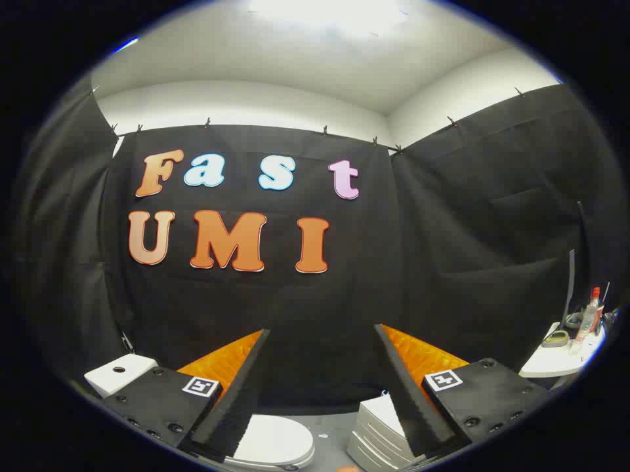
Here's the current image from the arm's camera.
Please compute the straight-line distance between the spot at pixel x=172, y=149 and the spot at pixel x=296, y=95. Use meters. Leave out the unit.
Answer:
2.255
What's the camera's distance to the spot at pixel x=296, y=95 (meters)? Leave out the unit.
Answer:
2.487
The spot at pixel x=171, y=168 from the spot at pixel x=226, y=293, distance (meters)? Leave out the unit.
Answer:
0.963
How far do you reckon the spot at pixel x=446, y=252 is from the spot at pixel x=388, y=189 (meters)? Leave out the unit.
Answer:
0.662
Let me know the depth of the spot at pixel x=388, y=189. Use meters. Leave out the unit.
Answer:
1.452
How far away from the viewer does the spot at pixel x=471, y=287 sit (meters)? Leave out the unit.
Answer:
0.858
